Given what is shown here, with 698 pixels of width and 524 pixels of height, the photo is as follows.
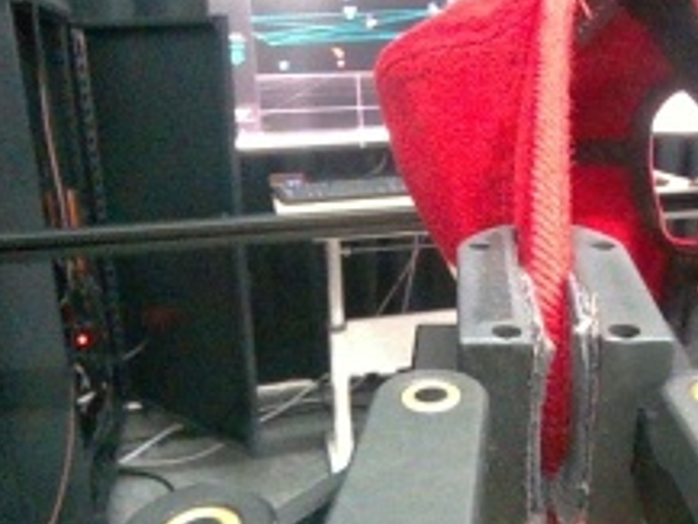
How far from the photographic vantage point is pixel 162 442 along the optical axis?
6.346 feet

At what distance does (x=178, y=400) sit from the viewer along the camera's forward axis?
1.820 m

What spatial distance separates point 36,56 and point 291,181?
494 mm

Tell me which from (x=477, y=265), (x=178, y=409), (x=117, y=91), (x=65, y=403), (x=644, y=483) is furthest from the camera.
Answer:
(x=178, y=409)

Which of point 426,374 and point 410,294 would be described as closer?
point 426,374

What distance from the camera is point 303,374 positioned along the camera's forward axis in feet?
7.011

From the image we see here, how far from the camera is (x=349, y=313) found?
1.928 m

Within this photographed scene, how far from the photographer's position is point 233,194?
4.888 ft

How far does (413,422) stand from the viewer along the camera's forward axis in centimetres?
6.9

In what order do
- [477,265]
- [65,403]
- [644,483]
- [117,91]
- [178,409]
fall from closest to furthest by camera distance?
[644,483], [477,265], [65,403], [117,91], [178,409]

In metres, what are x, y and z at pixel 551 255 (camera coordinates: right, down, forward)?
(0.027, -0.001, 0.091)

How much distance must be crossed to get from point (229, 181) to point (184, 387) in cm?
57.8

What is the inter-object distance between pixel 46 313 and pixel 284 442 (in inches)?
28.72

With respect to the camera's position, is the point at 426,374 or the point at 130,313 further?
the point at 130,313

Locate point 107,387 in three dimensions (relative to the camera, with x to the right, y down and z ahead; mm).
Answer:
(-568, 303, 1801)

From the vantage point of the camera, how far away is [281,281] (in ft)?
6.762

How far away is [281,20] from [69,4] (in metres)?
0.638

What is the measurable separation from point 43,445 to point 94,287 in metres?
0.441

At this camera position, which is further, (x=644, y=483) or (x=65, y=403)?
(x=65, y=403)

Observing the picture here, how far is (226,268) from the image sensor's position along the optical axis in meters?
1.571

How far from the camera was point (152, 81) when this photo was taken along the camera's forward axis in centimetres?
156.0

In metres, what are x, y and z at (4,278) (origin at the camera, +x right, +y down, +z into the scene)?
(-0.604, 0.029, 1.368)

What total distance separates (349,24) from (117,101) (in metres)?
0.541
